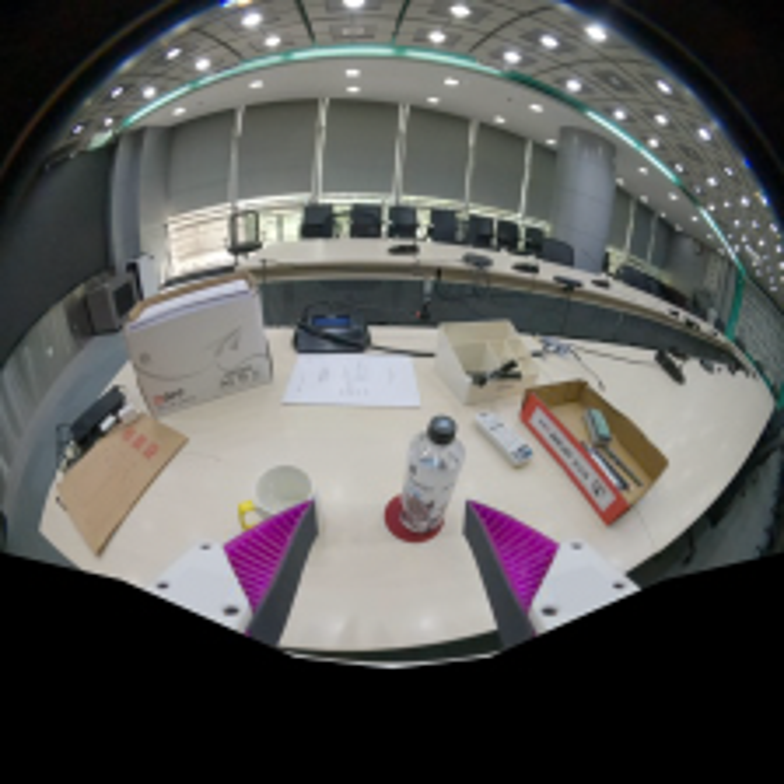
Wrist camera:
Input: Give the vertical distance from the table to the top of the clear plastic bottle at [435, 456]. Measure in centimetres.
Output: Its top is 20.0 cm up.
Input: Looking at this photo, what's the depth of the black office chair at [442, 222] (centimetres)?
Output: I'd estimate 436.9 cm.
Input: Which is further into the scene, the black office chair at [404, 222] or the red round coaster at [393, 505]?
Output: I think the black office chair.
